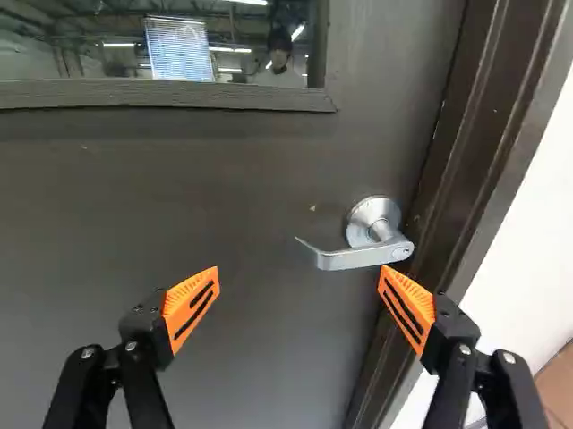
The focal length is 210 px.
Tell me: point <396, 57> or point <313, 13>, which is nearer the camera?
point <313, 13>

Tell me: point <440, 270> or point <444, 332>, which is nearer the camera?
point <444, 332>

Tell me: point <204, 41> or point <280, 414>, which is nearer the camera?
point <204, 41>

